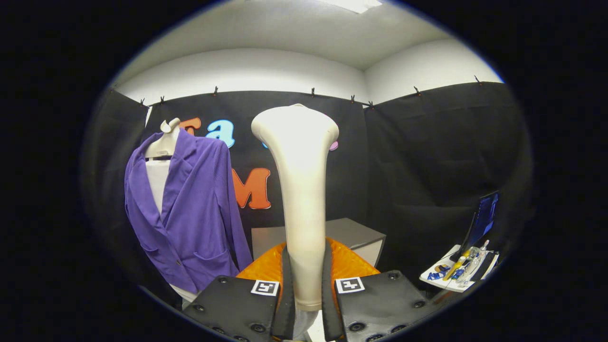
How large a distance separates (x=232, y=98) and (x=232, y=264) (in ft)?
3.995

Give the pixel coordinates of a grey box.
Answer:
(356,232)

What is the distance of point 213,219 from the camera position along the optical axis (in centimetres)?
36.0

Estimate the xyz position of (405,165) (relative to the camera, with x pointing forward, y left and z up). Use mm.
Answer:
(1063, -774, 106)

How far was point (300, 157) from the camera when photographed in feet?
0.394

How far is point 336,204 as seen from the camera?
1.222 metres

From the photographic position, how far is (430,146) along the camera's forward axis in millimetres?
852

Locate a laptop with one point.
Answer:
[484,218]

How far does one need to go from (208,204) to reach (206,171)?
0.107 meters

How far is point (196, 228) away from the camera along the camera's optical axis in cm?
32.8

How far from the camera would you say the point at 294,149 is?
0.121 m

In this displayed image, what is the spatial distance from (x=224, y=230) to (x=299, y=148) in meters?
0.426

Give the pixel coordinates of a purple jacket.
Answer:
[190,209]

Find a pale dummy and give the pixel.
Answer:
[163,143]

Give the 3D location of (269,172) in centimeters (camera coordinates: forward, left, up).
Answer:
(105.2, 26.9, 3.6)

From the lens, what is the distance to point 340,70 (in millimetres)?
1401

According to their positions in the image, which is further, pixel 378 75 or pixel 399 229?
pixel 378 75

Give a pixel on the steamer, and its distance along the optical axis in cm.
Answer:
[299, 190], 11.6 cm

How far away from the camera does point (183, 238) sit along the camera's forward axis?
303 millimetres

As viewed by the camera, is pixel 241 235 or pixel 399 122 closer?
pixel 241 235

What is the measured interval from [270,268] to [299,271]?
2.7cm

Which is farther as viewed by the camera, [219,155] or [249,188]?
[249,188]
